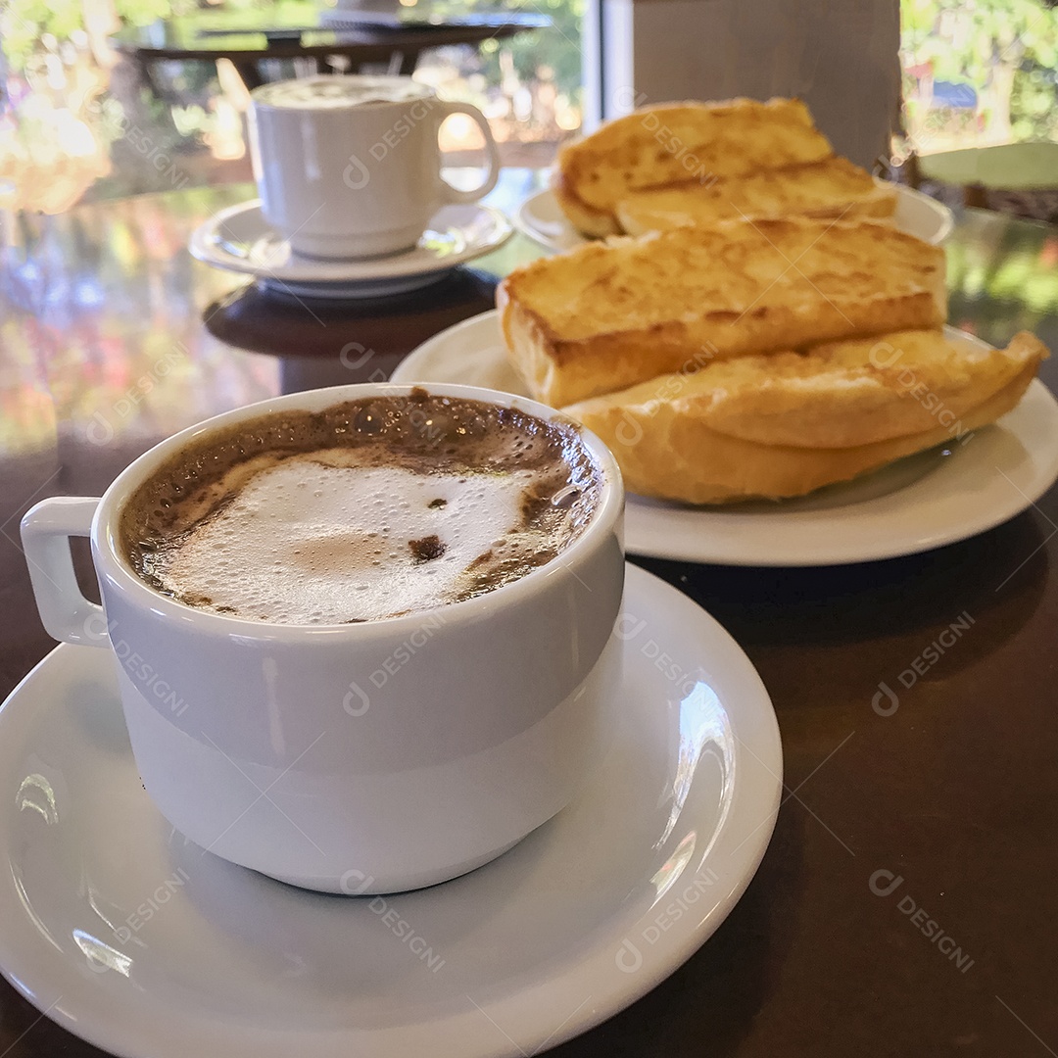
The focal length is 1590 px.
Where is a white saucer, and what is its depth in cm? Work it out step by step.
Location: (565, 235)
Endpoints: (514, 222), (949, 216)
Span in pixels = √((949 − 514)² + (222 − 216)²) = 435 px
Real span ≈ 17.4 cm
Distance = focal length × real span / span in pixels = 1590 × 17.4 / 435 = 63.6 cm
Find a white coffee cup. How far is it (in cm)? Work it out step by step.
Location: (353, 697)
Endpoints: (48, 630), (606, 727)
Span in pixels = √((606 − 48)² + (727 − 630)²) = 566 px
Real span ≈ 10.3 cm
Distance = focal length × real span / span in pixels = 1590 × 10.3 / 566 = 28.9 cm
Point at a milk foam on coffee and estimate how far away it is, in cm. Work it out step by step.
Location: (359, 509)
Endpoints: (126, 543), (600, 479)
Span in pixels = √((600 − 126)² + (543 − 479)²) = 478 px
Real span ≈ 9.8 cm
Distance = focal length × real span / span in pixels = 1590 × 9.8 / 478 = 32.6 cm
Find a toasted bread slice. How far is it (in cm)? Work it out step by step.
Location: (805, 417)
Endpoints: (610, 447), (1033, 374)
Span in pixels = √((1033 − 610)² + (447 − 374)²) = 429 px
Real span ≈ 11.5 cm
Distance = focal length × real span / span in pixels = 1590 × 11.5 / 429 = 42.6 cm
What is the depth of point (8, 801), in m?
0.311
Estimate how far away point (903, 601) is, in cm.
39.3
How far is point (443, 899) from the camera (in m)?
0.297
